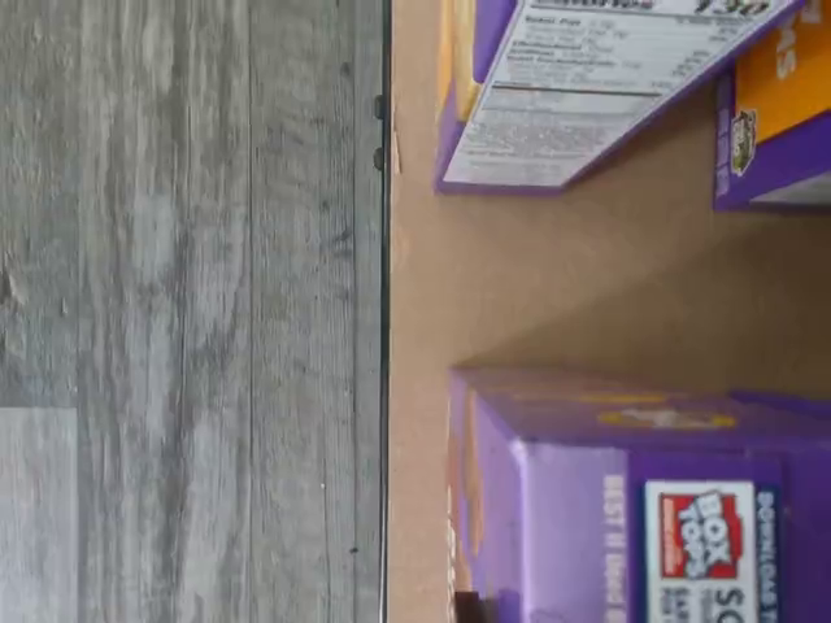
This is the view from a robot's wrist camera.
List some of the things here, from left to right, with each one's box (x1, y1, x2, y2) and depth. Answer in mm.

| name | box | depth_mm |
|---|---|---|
| purple cardboard box | [435, 0, 802, 193] | 170 |
| purple cardboard box | [715, 0, 831, 210] | 251 |

